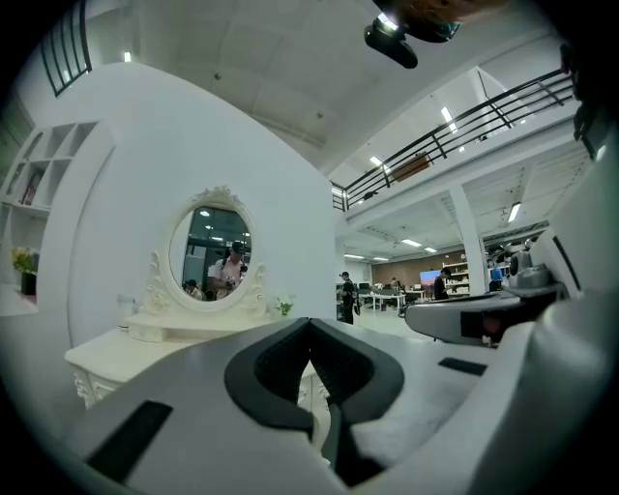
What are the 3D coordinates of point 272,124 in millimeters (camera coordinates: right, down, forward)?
(-1240, -4037, 3890)

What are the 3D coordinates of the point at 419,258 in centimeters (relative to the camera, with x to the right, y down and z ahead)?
(494.4, 53.5, 571.8)

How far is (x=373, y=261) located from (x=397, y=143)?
4.460 m

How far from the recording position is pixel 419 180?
2277 mm

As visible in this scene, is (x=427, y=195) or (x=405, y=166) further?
(x=405, y=166)

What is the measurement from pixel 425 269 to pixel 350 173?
5.253 m

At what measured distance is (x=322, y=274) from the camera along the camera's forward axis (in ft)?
3.739

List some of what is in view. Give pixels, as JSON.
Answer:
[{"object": "table", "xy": [105, 353]}]

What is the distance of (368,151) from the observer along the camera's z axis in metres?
4.406

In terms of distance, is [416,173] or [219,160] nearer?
[219,160]

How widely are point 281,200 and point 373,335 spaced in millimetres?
1100

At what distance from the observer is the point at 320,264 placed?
1.150 metres

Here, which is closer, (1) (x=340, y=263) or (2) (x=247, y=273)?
(2) (x=247, y=273)

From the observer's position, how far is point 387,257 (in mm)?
5722

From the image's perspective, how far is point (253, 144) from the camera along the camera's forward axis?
1.029 meters

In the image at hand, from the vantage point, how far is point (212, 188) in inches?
31.04

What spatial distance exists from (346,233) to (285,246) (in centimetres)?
318.4

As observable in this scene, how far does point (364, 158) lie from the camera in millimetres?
4682
